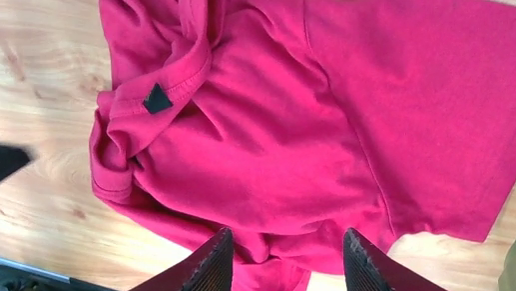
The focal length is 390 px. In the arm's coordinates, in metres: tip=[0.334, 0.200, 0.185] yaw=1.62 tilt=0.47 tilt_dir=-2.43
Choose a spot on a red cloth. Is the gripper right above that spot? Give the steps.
Red cloth: pixel (389, 116)
Going straight down, the gripper lands at: (355, 108)
Offset right in the image ≈ 0.026 m
Offset up in the image ≈ -0.004 m
Image right, in the arm's axes = (cos(yaw), sin(yaw)) = (cos(1.62), sin(1.62)) = (-0.049, 0.999)
Image up, in the arm's axes = (-sin(yaw), cos(yaw)) = (-0.999, -0.049)
Move = offset right × image right + offset up × image up = 0.026 × (-0.049, 0.999) + (-0.004) × (-0.999, -0.049) = (0.003, 0.026) m
Goal = tip + move = (0.334, 0.200) + (0.003, 0.026) = (0.337, 0.226) m
Distance to move = √(0.003² + 0.026²) = 0.026 m
Lined up (within 0.02 m)? 0.026 ≥ 0.02, so no
